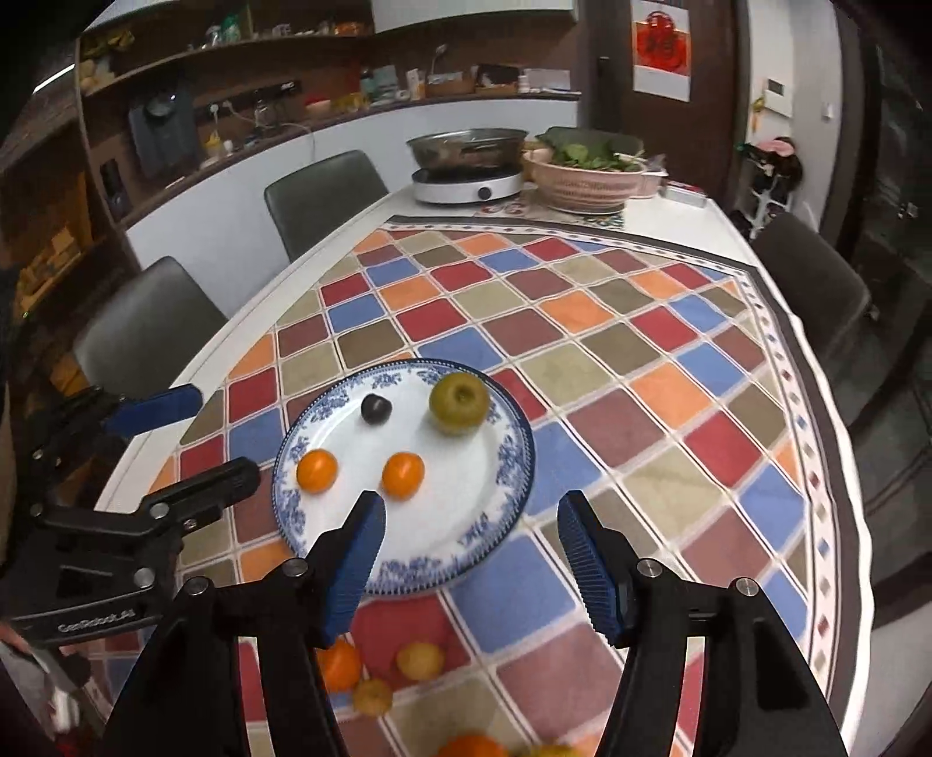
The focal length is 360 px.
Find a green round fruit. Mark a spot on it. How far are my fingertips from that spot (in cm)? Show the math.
Where the fingertips would meet: pixel (474, 500), depth ≈ 12.9 cm
Green round fruit: pixel (461, 400), depth ≈ 26.7 cm
Forward = object depth − fingertip depth = 26.7 − 12.9 = 13.8 cm
Right of the fingertips ≈ -0.9 cm
Down from the fingertips ≈ -3.7 cm
Distance = √(forward² + right² + down²) = √(13.8² + (-0.9)² + (-3.7)²) = 14.3 cm
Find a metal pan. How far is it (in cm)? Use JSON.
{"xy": [467, 151], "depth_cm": 54.1}
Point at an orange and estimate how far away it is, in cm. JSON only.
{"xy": [318, 466], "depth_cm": 25.5}
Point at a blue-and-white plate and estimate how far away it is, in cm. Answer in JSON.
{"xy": [470, 498], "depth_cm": 25.5}
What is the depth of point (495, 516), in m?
0.235
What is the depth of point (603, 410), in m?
0.300
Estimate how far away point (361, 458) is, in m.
0.286
